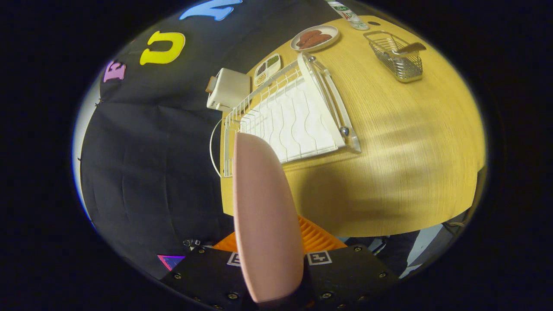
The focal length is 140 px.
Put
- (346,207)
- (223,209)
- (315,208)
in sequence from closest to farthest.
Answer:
(346,207) < (315,208) < (223,209)

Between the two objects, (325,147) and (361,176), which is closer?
(361,176)

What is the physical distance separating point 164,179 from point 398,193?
1.08m

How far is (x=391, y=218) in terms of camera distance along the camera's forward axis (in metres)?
0.15

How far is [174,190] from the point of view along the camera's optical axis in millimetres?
725

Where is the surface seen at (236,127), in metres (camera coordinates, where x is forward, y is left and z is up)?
(0.548, 0.184, 0.161)

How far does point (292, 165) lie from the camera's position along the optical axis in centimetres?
34.1

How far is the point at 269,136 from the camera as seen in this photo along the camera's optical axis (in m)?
0.41

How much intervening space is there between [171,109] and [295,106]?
967 millimetres

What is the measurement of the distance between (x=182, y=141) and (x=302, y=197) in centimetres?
92.3

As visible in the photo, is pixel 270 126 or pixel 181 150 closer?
pixel 270 126

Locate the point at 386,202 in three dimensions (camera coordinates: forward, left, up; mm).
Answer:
(168, -165, -75)

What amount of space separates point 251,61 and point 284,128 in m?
0.53

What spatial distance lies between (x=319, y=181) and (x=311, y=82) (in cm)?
20.8

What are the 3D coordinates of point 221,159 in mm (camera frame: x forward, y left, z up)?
(656, 296, 9)

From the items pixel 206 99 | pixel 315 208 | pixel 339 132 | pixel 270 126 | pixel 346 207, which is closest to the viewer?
pixel 339 132

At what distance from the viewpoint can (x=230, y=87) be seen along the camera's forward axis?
455mm

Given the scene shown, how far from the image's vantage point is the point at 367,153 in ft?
0.69

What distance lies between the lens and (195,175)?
33.09 inches

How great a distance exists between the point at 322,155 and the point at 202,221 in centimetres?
97.6

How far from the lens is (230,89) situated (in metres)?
0.45

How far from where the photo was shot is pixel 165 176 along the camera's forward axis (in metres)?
0.69

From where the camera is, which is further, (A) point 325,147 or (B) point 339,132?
(A) point 325,147
